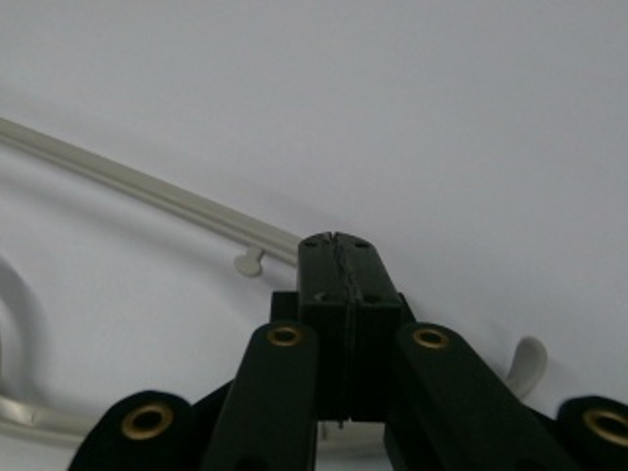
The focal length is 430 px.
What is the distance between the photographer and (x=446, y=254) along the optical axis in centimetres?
17.1

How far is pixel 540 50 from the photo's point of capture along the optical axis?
23.5cm

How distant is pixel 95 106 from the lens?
0.733ft

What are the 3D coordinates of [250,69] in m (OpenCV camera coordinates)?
(-0.036, -0.092, 0.235)

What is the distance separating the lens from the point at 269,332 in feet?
0.245

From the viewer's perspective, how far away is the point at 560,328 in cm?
15.3

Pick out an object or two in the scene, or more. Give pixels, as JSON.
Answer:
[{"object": "hanger", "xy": [118, 181]}]

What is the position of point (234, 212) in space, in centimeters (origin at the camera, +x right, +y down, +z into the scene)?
(-3.5, -1.0, 18.4)

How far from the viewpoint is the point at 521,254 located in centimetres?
17.0

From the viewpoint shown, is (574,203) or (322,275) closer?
(322,275)

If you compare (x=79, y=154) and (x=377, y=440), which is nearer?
(x=377, y=440)

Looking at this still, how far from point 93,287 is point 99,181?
5.6 centimetres

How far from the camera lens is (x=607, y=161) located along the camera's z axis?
0.192 meters

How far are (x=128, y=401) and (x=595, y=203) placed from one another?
0.190 meters

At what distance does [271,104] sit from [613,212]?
15.9 centimetres

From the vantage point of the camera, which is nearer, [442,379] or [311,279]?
[442,379]

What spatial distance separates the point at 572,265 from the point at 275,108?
0.488 feet

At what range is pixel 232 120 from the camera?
0.701 ft
